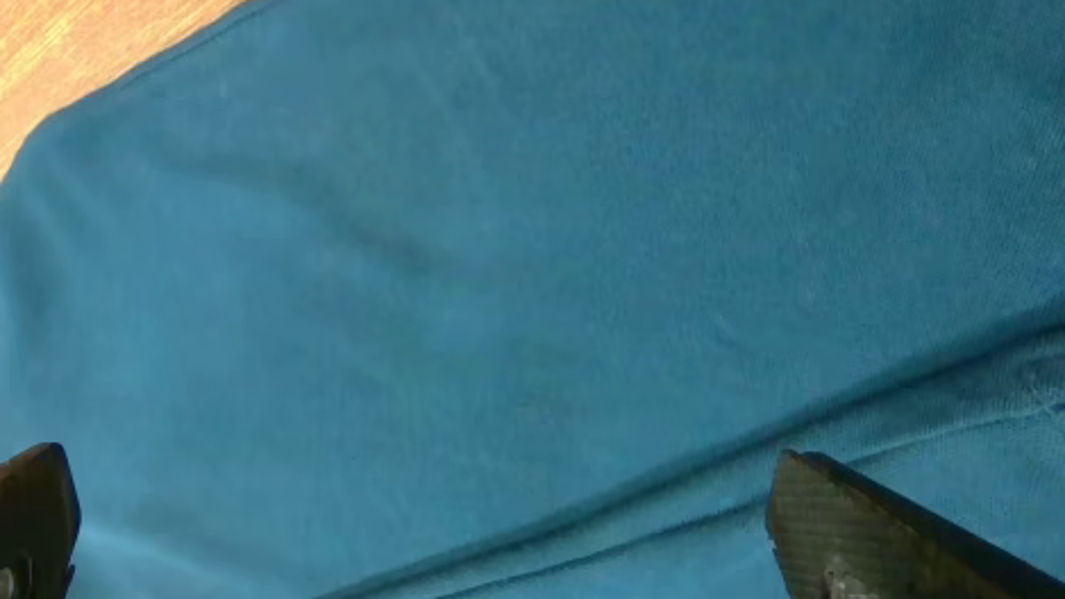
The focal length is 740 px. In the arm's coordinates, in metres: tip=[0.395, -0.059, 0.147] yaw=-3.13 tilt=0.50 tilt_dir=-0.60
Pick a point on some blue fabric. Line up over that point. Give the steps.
Blue fabric: pixel (650, 182)
Where the gripper would land: (640, 257)
Offset right in the image ≈ 0.002 m
Offset up in the image ≈ 0.024 m
Image right, in the arm's axes = (cos(yaw), sin(yaw)) = (cos(-3.13), sin(-3.13)) = (-1.000, -0.012)
Image up, in the arm's axes = (-sin(yaw), cos(yaw)) = (0.012, -1.000)
Move = offset right · image right + offset up · image up = 0.002 · (-1.000, -0.012) + 0.024 · (0.012, -1.000) = (-0.002, -0.024) m
Goal = tip + move = (0.395, -0.059) + (-0.002, -0.024) = (0.393, -0.083) m
Distance to move = √((-0.002)² + (-0.024)²) = 0.024 m
Lined up before the move (within 0.02 m)? 0.024 ≥ 0.02, so no
